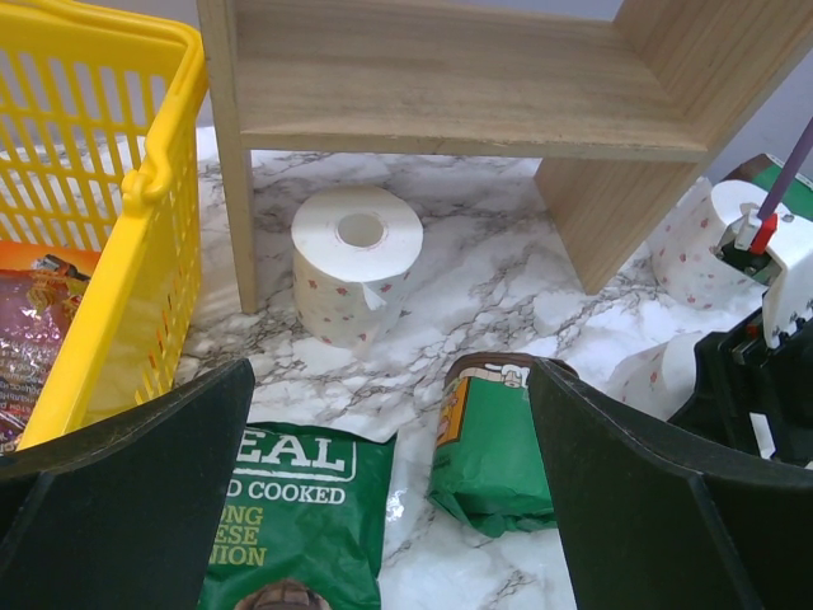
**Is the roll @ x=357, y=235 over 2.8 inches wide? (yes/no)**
yes

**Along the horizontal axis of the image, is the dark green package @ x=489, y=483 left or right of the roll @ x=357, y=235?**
right

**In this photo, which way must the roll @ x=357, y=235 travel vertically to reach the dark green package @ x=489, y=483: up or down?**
down

